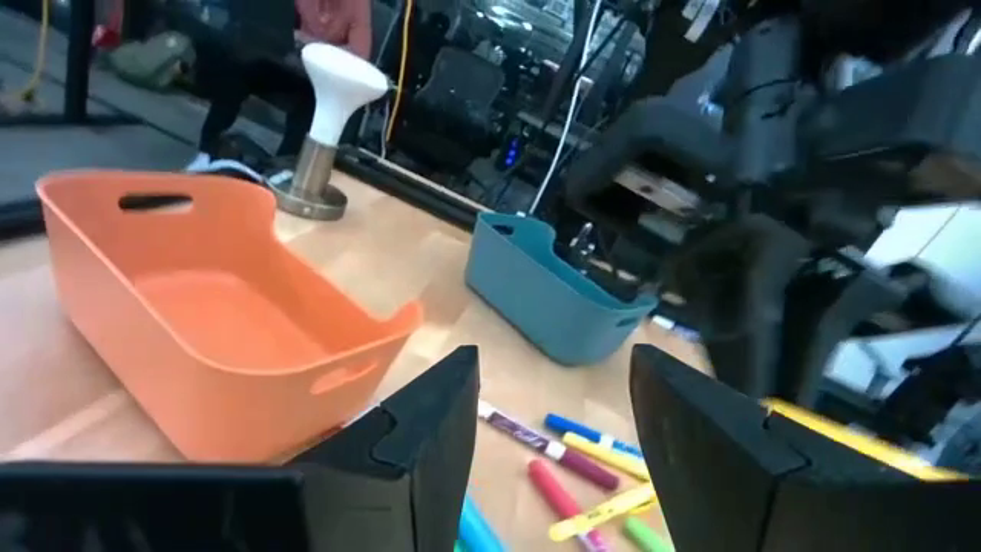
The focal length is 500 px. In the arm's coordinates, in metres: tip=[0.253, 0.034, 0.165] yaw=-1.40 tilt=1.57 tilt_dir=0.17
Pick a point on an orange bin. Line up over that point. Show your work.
Orange bin: pixel (247, 353)
Going straight down, the gripper lands: below the picture
Error right in the picture ≈ -0.114 m
Error up in the picture ≈ 0.200 m
Picture right, in the arm's axes = (cos(yaw), sin(yaw)) = (cos(-1.40), sin(-1.40)) = (0.170, -0.985)
Picture up, in the arm's axes = (-sin(yaw), cos(yaw)) = (0.985, 0.170)
Move = error right × picture right + error up × picture up = -0.114 × (0.170, -0.985) + 0.200 × (0.985, 0.170) = (0.178, 0.146) m
New position = tip + move = (0.253, 0.034) + (0.178, 0.146) = (0.431, 0.180) m
Length of the move = √(0.178² + 0.146²) = 0.230 m
Lined up before moving (within 0.02 m)? 0.230 ≥ 0.02, so no
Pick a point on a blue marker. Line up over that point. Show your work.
Blue marker: pixel (560, 423)
Going straight down, the gripper lands: below the picture
Error right in the picture ≈ 0.122 m
Error up in the picture ≈ 0.241 m
Picture right, in the arm's axes = (cos(yaw), sin(yaw)) = (cos(-1.40), sin(-1.40)) = (0.170, -0.985)
Picture up, in the arm's axes = (-sin(yaw), cos(yaw)) = (0.985, 0.170)
Move = error right × picture right + error up × picture up = 0.122 × (0.170, -0.985) + 0.241 × (0.985, 0.170) = (0.258, -0.079) m
New position = tip + move = (0.253, 0.034) + (0.258, -0.079) = (0.511, -0.045) m
Length of the move = √(0.258² + (-0.079)²) = 0.270 m
Lined up before moving (within 0.02 m)? 0.270 ≥ 0.02, so no
